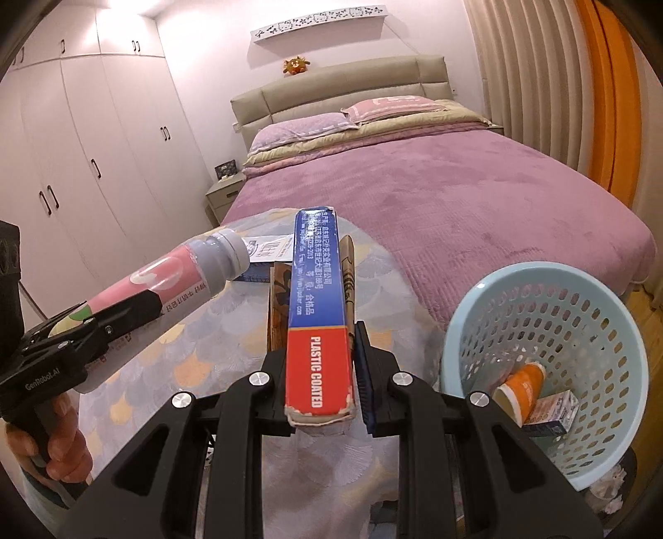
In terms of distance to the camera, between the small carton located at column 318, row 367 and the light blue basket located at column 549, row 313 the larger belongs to the light blue basket.
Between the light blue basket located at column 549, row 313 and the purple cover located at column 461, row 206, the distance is 50.8 centimeters.
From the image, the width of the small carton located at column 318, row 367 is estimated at 1.8 centimeters.
